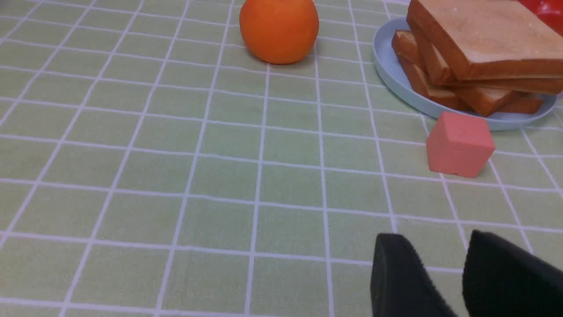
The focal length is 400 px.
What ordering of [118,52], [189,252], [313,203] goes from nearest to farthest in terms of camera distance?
[189,252], [313,203], [118,52]

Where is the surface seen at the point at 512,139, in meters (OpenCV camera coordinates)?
(0.203, -0.021, 0.354)

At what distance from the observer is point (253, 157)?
0.966ft

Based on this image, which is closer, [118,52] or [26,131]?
[26,131]

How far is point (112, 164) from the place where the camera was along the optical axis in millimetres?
272

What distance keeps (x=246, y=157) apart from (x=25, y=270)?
150 millimetres

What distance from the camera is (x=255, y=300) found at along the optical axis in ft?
0.721

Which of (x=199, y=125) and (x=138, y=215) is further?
(x=199, y=125)

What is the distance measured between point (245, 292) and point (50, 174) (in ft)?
0.493

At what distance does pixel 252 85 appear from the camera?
35.6 cm

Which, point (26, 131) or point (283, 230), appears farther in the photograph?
point (26, 131)

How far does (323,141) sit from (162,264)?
15.6 cm

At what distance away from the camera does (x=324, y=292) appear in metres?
0.229

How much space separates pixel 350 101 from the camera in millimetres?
360

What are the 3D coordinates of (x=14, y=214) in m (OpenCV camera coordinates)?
(-0.159, 0.030, 0.236)

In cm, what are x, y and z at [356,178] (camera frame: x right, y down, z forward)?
(5.4, 1.1, 29.5)

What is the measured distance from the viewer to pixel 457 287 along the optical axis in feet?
0.799

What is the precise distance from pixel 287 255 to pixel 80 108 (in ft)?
0.643

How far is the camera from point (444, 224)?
0.906 ft

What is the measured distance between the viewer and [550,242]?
279 mm

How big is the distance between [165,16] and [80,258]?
28.3 centimetres

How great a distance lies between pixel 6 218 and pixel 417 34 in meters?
0.360

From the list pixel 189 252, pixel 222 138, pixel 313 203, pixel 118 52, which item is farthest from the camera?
pixel 118 52
